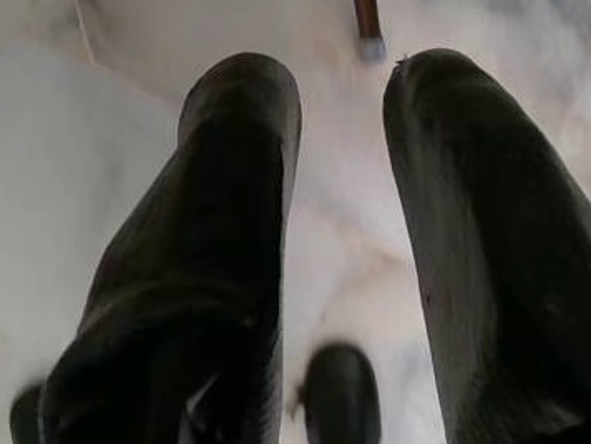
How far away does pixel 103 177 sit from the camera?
0.683m

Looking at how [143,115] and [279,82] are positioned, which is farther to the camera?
[143,115]

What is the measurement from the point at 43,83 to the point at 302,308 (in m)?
0.349

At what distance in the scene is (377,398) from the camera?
0.657m

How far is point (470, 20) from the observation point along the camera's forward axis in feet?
2.143

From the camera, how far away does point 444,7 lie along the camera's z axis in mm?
655

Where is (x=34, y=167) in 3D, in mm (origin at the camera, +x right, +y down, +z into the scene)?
(-265, -57, 690)

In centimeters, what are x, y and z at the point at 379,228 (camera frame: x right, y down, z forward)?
(8.2, 0.6, 65.9)

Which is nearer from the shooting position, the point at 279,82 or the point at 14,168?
the point at 279,82

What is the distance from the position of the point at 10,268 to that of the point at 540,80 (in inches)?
22.10

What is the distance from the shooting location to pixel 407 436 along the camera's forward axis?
66.0 centimetres

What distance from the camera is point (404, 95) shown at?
3.64 inches

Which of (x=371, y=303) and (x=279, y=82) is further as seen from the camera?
(x=371, y=303)

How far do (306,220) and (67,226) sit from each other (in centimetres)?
24.0

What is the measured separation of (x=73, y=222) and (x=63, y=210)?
1.6cm

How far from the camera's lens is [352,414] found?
0.626 meters

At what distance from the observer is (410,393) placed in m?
0.659

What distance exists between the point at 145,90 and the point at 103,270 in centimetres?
62.2

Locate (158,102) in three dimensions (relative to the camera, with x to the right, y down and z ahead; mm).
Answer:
(-138, -122, 680)

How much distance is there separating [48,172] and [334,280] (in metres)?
0.308

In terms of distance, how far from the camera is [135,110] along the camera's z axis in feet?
2.236
